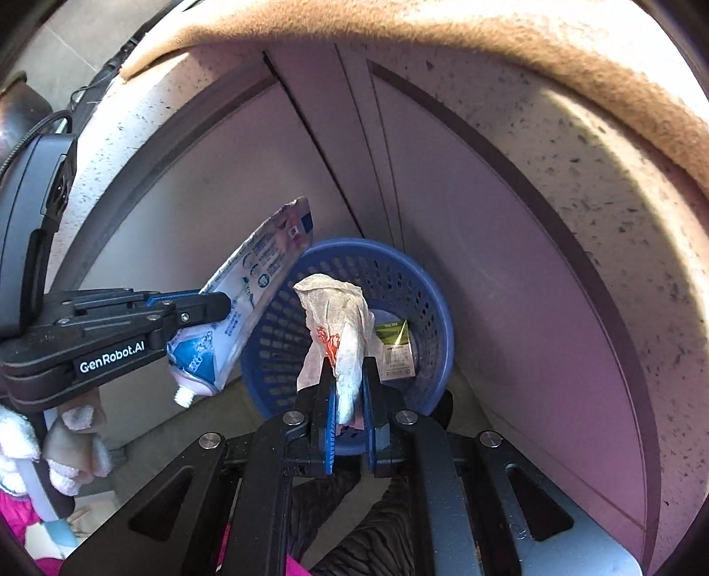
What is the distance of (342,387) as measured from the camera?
97 millimetres

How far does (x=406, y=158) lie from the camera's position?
0.196 meters

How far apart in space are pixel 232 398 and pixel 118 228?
739mm

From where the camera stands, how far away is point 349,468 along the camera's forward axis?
2.192 feet

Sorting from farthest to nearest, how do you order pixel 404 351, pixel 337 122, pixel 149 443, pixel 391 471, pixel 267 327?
pixel 149 443 → pixel 404 351 → pixel 267 327 → pixel 337 122 → pixel 391 471

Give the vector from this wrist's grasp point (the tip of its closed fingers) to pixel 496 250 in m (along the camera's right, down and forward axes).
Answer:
(0.088, -0.063, 0.018)

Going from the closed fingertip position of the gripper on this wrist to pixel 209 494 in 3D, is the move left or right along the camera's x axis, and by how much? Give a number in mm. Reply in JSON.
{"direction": "left", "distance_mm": 36}

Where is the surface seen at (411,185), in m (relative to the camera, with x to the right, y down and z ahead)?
(0.056, -0.098, 0.229)

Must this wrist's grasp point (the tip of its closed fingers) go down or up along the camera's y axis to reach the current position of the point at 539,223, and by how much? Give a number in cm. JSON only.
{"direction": "up", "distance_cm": 6.6}

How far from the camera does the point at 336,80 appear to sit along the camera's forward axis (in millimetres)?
173

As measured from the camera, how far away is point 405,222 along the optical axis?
34.0cm

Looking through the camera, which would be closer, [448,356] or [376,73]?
[376,73]

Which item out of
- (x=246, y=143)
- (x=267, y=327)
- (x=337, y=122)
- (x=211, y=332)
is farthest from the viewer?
(x=267, y=327)

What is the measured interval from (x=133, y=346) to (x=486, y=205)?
0.176m

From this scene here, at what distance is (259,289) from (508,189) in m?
0.166

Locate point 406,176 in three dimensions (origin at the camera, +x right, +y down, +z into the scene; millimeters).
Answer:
(51, -105, 223)

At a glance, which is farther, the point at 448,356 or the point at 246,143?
the point at 448,356

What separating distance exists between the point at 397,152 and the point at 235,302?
17.2cm

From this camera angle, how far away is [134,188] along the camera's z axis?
0.516 ft

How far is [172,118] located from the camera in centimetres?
12.0

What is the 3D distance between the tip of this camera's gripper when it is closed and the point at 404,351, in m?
0.350

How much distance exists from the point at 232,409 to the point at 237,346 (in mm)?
733

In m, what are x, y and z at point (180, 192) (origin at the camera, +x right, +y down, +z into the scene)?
(-0.147, -0.089, 0.192)

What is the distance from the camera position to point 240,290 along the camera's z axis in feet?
0.570

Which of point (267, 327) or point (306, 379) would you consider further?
point (267, 327)

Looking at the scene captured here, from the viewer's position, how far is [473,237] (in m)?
0.170

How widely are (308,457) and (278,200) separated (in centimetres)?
26.5
